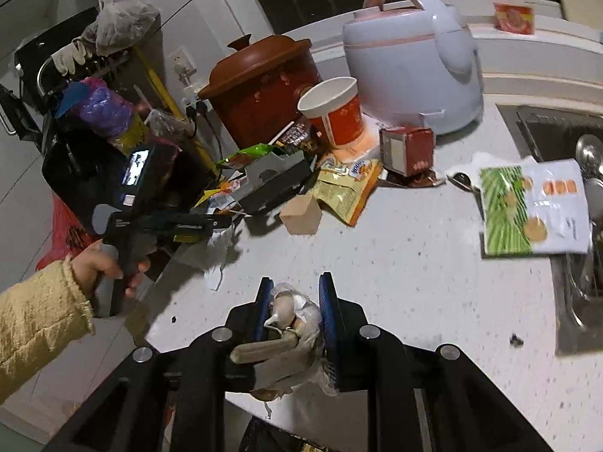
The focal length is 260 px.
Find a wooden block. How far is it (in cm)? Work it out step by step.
Location: (301, 216)
Edges: (292, 199), (314, 235)
Size in the image = √((314 − 292)² + (235 − 199)²) = 42 px
Physical size ≈ 5.0 cm
Depth = focal length × physical size ÷ size in the image = 260 × 5.0 ÷ 42 = 31.0 cm
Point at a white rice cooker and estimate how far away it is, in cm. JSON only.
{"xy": [415, 55], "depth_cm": 24.7}
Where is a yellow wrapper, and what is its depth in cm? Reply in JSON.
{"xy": [350, 184], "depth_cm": 30.6}
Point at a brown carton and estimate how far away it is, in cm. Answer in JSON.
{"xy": [408, 150], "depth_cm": 27.9}
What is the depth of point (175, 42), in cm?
56.7
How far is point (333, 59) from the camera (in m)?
0.49
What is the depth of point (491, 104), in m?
0.36
